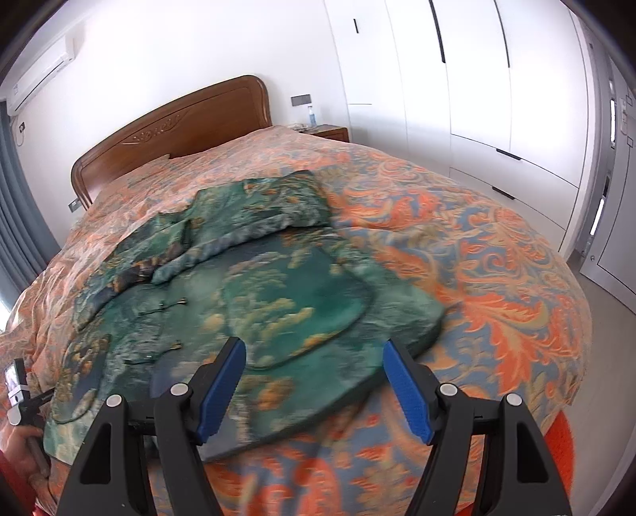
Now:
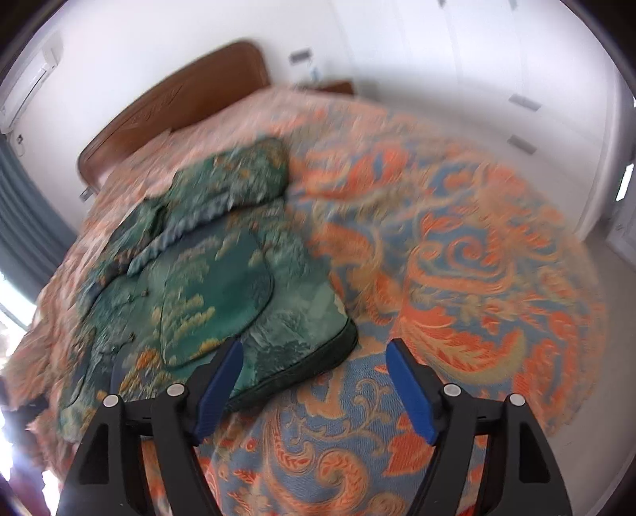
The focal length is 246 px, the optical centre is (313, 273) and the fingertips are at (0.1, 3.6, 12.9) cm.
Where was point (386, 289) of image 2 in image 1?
[448, 291]
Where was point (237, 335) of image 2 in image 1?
[347, 328]
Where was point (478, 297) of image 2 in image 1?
[512, 285]
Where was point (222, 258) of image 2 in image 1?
[298, 268]
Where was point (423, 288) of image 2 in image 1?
[474, 285]
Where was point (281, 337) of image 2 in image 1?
[403, 319]
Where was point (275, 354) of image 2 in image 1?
[407, 330]
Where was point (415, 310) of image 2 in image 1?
[474, 297]
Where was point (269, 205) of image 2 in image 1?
[323, 229]
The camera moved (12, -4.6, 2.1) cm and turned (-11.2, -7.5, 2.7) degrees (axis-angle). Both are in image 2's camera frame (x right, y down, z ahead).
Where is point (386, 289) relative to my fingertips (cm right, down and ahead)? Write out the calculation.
In image 1: (448, 291)
Lens distortion: too large to triangulate
Depth ≈ 19.3 cm
Right of the camera ≈ 6.0 cm
Down from the camera ≈ 1.3 cm
Offset = (right, down, depth) − fingertips = (6.0, 1.3, 19.3) − (0.1, 3.6, 12.9) = (5.9, -2.3, 6.4) cm
Is that point where the fingertips would close? no
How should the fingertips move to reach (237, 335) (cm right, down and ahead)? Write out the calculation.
In image 1: (347, 328)
Lens distortion: small
Corrected for the turn = (347, 328) rotated by (11.2, 7.5, -2.7) degrees = (381, 277)
Parallax in x = 381 − 237 = 144 px
Pixels from centre = 381 − 313 = 68 px
Depth = (focal length × move right − pixels from centre × move ahead) / parallax = (246 × 12 − 68 × 2.1) / 144 = (2952 − 142.8) / 144 = 2809.2 / 144 = 19.5 cm
Right of the camera ≈ -6.4 cm
Down from the camera ≈ 5.3 cm
Offset = (right, down, depth) − fingertips = (-6.4, 5.3, 19.5) − (0.1, 3.6, 12.9) = (-6.5, 1.7, 6.6) cm
Is that point where the fingertips would close? no
